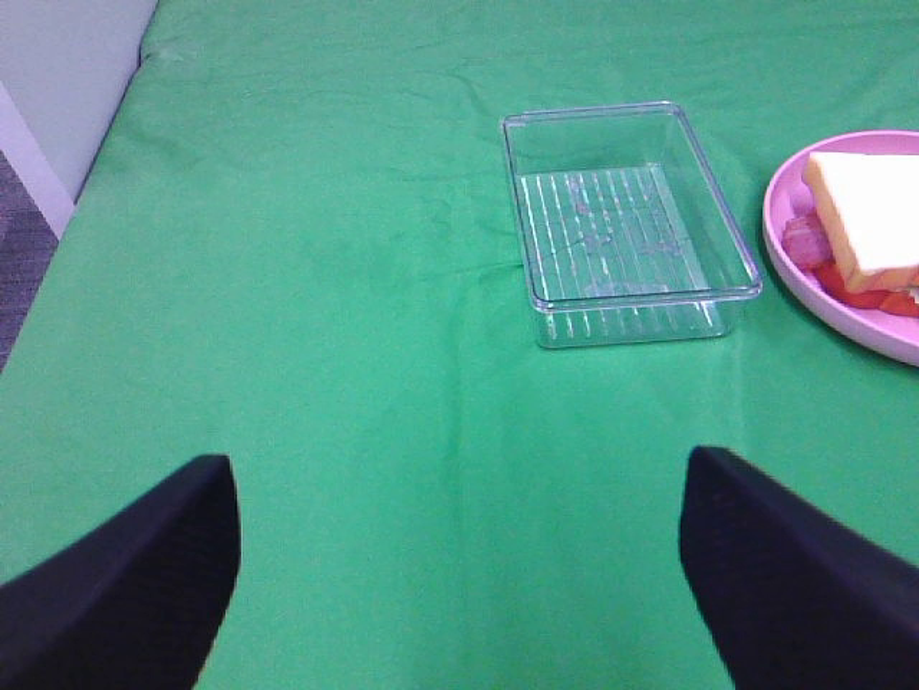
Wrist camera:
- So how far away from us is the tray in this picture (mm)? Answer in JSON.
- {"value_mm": 520}
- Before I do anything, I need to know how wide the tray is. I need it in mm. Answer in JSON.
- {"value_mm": 138}
